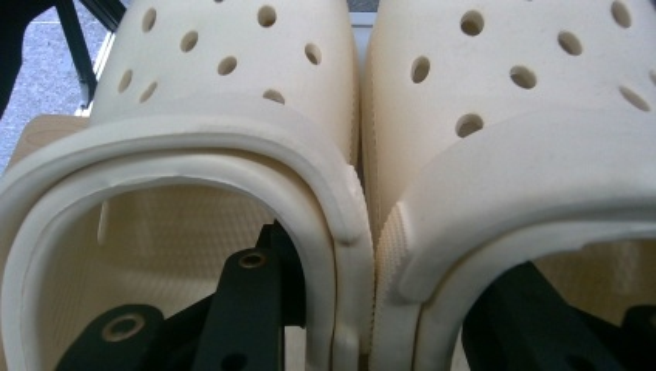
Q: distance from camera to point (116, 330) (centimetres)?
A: 5.7 centimetres
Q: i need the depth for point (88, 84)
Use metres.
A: 1.274 metres
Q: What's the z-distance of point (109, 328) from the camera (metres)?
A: 0.057 metres
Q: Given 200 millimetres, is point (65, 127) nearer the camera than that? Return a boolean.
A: false
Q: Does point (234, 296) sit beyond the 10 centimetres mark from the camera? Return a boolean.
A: false
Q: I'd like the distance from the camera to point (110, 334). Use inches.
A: 2.2 inches
